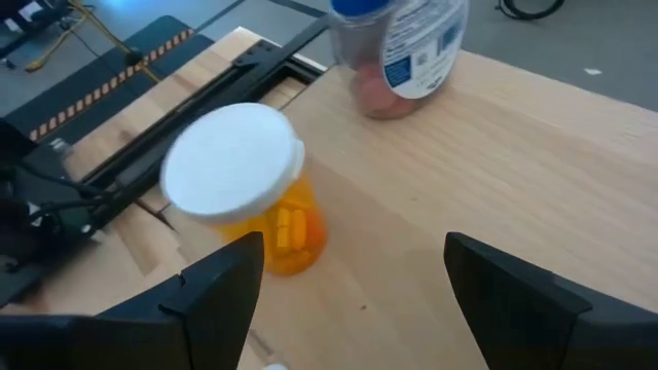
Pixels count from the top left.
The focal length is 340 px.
Operator: Before I do anything, I need to know how wide the white cap at pixel x=233, y=159 is.
[A] 1.0in
[B] 3.4in
[C] 6.3in
[D] 1.8in
Robot: [D] 1.8in
Operator: Of the blue-capped bottle and the white cap at pixel x=233, y=159, which is a longer way from the camera?
[A] the blue-capped bottle
[B] the white cap
Robot: [A] the blue-capped bottle
